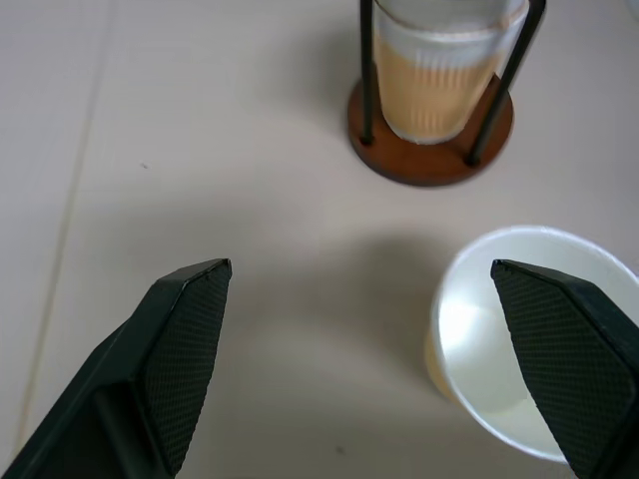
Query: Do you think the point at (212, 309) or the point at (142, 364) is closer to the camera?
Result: the point at (142, 364)
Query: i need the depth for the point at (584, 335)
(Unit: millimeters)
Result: 69 millimeters
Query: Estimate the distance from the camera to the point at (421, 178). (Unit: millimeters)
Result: 241 millimeters
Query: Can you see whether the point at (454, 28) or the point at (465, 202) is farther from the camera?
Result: the point at (465, 202)
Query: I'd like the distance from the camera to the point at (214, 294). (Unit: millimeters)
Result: 92 millimeters
